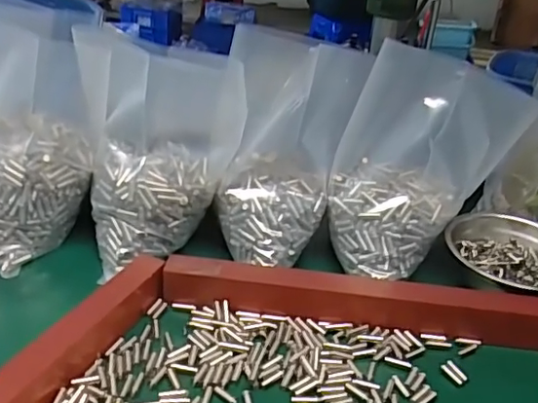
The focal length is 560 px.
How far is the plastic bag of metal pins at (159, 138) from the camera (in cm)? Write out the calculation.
Opposite edges: (78, 24), (106, 281)
Physical size ≈ 24.7 cm
Size in pixels = √((106 - 78)² + (281 - 24)²) = 259 px
Distance = focal length · physical size / size in pixels = 560 · 24.7 / 259 = 53.4 cm
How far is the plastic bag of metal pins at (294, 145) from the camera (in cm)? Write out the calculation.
Opposite edges: (307, 36), (245, 262)
Physical size ≈ 22.2 cm
Size in pixels = √((307 - 245)² + (262 - 36)²) = 234 px
Distance = focal length · physical size / size in pixels = 560 · 22.2 / 234 = 53.1 cm
